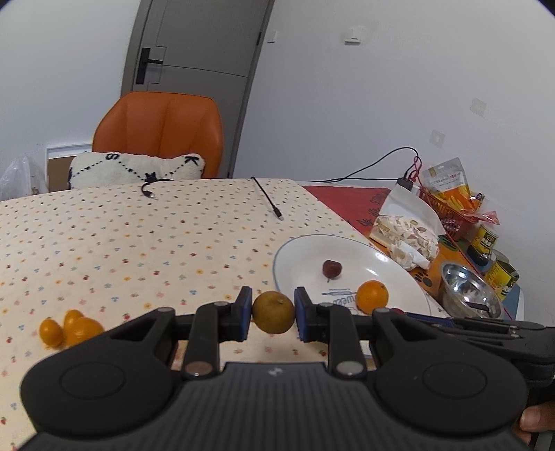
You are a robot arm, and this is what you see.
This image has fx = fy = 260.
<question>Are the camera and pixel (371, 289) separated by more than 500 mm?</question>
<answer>no</answer>
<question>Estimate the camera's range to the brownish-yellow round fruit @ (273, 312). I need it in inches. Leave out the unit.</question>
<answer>5.2</answer>
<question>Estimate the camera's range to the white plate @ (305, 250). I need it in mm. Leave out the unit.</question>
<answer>349</answer>
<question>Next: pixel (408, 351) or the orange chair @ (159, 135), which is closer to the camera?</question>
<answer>pixel (408, 351)</answer>
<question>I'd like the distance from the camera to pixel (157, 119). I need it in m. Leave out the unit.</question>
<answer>0.797</answer>
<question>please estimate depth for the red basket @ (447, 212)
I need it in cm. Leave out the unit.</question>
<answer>64.5</answer>
